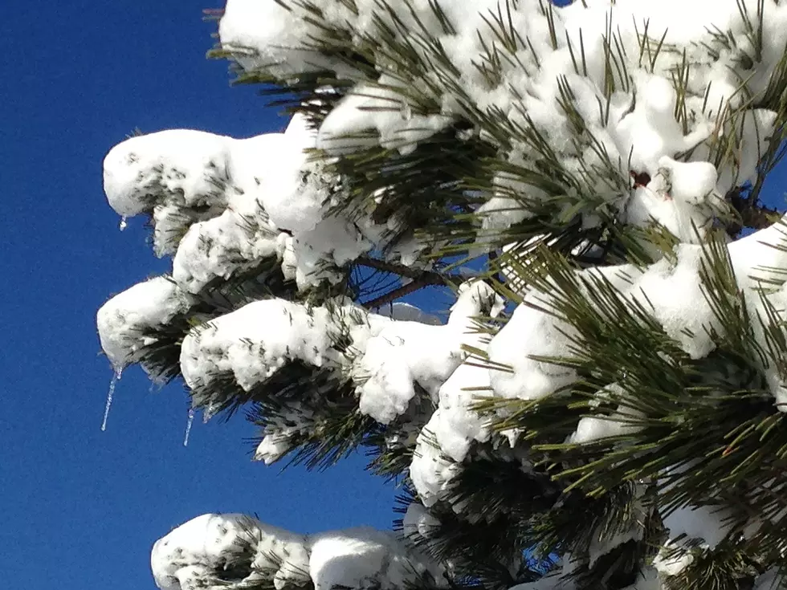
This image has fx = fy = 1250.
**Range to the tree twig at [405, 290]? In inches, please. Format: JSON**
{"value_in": 50.9}

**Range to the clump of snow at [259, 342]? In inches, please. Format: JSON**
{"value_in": 48.1}

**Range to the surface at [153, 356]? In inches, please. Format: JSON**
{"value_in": 54.9}

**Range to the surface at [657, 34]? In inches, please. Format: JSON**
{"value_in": 33.9}

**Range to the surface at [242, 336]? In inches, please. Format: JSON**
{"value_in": 48.5}

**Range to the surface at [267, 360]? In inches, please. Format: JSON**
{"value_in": 48.2}

